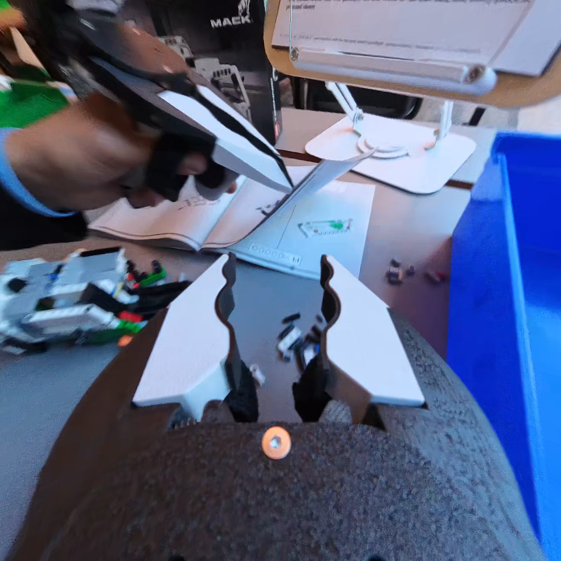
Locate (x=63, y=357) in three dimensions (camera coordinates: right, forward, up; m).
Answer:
(-0.217, 0.235, -0.077)

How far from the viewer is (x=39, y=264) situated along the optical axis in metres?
0.222

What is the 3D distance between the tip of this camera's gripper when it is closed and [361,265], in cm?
14.2

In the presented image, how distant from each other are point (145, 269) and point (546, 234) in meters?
0.436

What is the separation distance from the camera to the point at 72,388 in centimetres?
21.6

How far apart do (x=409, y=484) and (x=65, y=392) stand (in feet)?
0.935

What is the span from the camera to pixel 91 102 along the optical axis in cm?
16.1

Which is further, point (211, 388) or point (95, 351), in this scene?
point (95, 351)

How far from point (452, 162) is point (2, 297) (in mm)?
535

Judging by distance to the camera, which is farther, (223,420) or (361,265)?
(361,265)

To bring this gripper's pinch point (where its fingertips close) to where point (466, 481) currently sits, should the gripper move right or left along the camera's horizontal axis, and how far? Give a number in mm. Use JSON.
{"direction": "right", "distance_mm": 38}

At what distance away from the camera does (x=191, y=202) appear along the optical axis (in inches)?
12.79

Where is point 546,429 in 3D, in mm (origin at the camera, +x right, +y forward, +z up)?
(187, 166, -105)

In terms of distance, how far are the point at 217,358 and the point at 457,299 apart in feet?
0.714

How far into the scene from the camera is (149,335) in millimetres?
80

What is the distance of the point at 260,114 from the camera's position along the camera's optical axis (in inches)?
15.29

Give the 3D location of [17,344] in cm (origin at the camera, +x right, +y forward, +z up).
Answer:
(-24.5, 22.0, -6.0)

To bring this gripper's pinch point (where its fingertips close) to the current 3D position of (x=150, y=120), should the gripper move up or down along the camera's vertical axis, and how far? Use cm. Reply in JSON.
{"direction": "up", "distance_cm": 8.1}

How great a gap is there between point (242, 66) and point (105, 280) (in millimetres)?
352

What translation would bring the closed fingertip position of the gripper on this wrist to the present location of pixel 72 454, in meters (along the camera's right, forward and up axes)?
(-0.044, -0.101, -0.053)

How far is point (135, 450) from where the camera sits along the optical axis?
0.052 meters

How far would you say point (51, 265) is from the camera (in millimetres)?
219

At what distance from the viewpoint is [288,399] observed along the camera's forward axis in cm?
19.3

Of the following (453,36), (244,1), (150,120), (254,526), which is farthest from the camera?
(244,1)

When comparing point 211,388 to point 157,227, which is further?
point 157,227

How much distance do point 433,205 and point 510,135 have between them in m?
0.111

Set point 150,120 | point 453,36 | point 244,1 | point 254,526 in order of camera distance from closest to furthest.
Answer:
point 254,526
point 150,120
point 453,36
point 244,1
